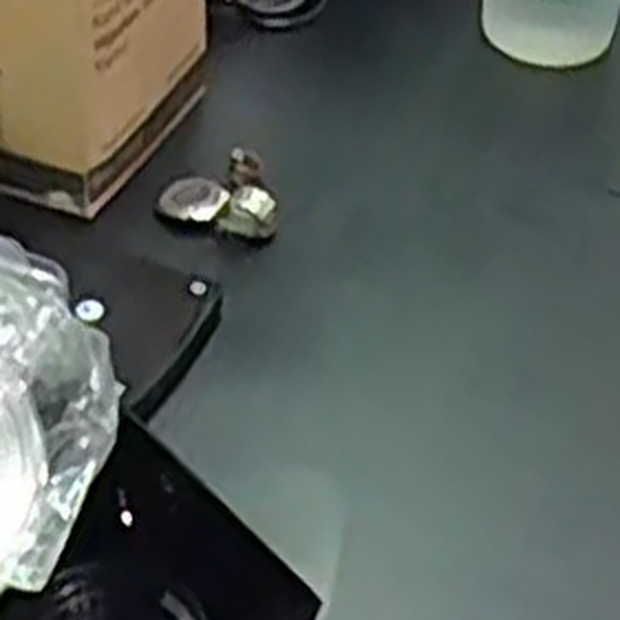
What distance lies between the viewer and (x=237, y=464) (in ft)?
2.545

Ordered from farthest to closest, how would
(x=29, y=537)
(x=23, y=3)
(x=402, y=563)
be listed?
(x=23, y=3), (x=402, y=563), (x=29, y=537)

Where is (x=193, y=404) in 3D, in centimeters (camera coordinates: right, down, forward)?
(-6.6, 5.3, 80.5)

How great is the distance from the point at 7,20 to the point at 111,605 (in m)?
0.397

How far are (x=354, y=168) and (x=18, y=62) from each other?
244 millimetres

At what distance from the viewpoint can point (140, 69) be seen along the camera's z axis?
0.903 metres

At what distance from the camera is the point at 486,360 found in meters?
0.864

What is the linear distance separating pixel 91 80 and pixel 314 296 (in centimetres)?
18.9

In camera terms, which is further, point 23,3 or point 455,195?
point 455,195

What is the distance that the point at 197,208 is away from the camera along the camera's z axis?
2.942 feet

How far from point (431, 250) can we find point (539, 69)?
0.193m

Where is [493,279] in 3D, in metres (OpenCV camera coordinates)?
(0.117, -0.020, 0.903)

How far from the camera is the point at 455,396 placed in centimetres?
84.5

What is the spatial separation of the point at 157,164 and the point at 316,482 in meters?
0.294

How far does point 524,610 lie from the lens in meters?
0.724

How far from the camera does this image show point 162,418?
2.599 ft

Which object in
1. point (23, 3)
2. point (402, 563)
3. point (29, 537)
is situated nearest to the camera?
point (29, 537)

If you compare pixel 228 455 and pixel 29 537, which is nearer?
pixel 29 537

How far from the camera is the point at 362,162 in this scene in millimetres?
970

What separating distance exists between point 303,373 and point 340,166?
0.183 metres

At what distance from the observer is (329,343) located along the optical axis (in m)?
0.859

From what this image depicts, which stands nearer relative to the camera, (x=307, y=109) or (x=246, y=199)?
(x=246, y=199)

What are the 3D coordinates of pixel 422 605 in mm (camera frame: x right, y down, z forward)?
(56, 147, 716)
